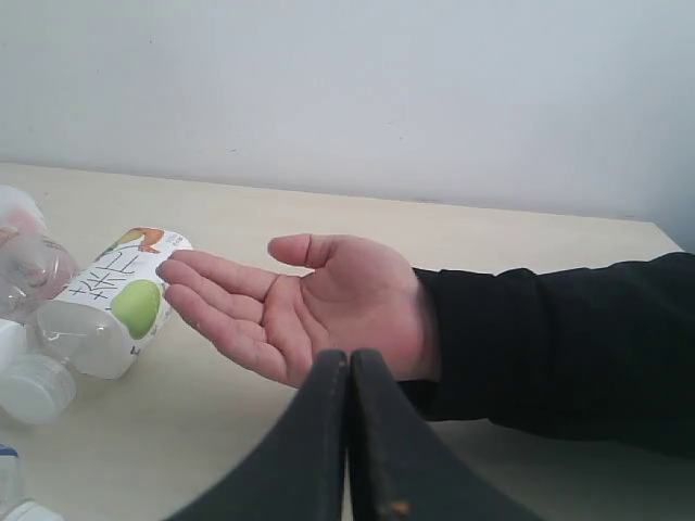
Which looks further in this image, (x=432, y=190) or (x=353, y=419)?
(x=432, y=190)

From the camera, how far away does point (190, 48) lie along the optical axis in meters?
0.591

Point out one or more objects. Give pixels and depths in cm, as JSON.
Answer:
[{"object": "orange-green bottle", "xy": [110, 309], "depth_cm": 34.8}]

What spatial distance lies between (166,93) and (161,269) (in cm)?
40.3

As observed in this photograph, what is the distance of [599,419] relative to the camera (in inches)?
10.83

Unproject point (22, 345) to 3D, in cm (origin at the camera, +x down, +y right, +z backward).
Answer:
(6.7, -20.4, -34.1)

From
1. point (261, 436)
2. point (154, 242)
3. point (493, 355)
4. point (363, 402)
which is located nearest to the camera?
point (363, 402)

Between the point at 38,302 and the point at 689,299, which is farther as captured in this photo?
the point at 38,302

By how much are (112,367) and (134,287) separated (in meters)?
0.055

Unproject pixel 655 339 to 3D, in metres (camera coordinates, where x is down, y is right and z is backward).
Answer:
(0.049, 0.152, -0.265)

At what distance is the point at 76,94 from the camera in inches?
24.46

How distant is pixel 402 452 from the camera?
77mm

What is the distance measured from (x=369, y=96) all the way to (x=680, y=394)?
0.454 metres

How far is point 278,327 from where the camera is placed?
269 mm

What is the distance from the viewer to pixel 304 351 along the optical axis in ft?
0.857

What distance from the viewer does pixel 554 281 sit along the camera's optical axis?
0.940 feet

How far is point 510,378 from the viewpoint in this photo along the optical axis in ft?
0.872

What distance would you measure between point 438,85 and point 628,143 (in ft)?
0.823
